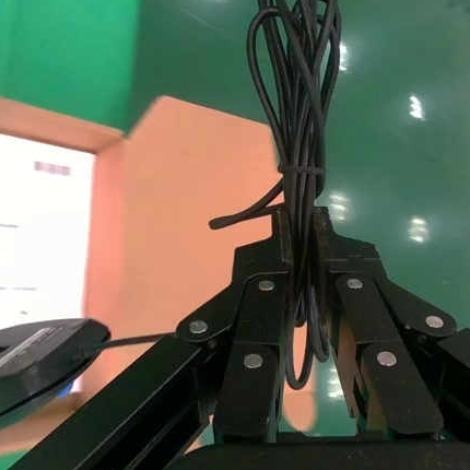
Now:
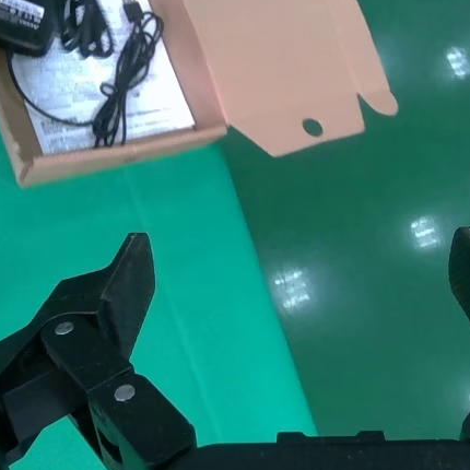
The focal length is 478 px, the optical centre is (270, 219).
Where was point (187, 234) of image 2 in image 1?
out of view
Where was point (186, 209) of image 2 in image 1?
out of view
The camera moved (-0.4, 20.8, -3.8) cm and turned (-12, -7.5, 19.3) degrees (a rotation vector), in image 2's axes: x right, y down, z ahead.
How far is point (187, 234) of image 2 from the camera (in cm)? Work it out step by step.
Same point in image 1: out of view, so can't triangulate
Depth: about 44.8 cm
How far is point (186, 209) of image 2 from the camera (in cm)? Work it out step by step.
Same point in image 1: out of view, so can't triangulate
Depth: about 45.1 cm
